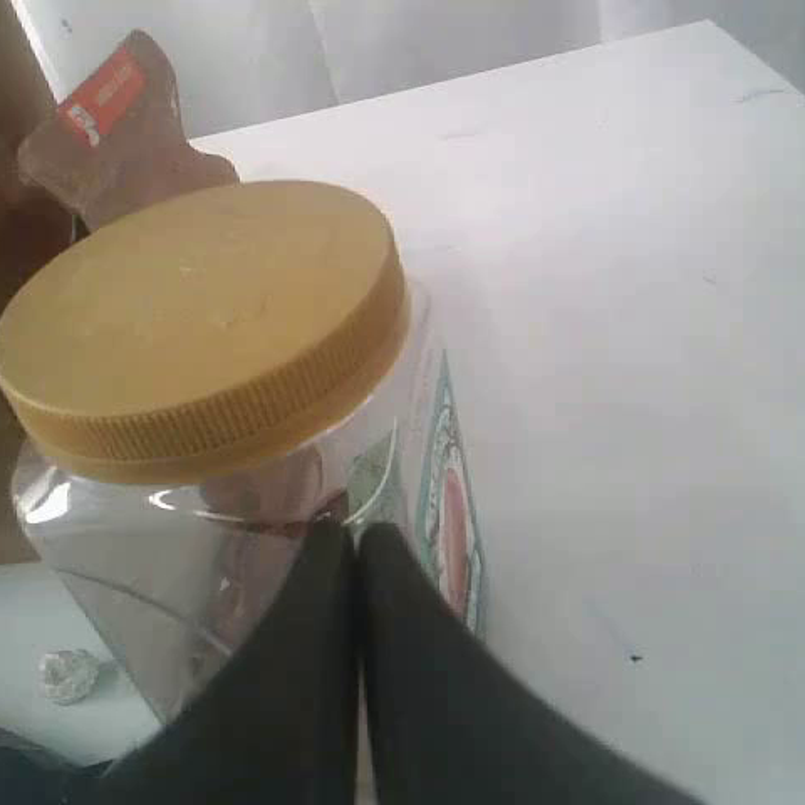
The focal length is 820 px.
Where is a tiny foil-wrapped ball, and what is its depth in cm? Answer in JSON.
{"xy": [66, 676], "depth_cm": 31.5}
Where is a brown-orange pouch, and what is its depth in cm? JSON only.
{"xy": [114, 126], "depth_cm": 26.9}
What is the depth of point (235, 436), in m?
0.16
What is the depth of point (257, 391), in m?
0.15
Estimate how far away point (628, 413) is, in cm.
38.1
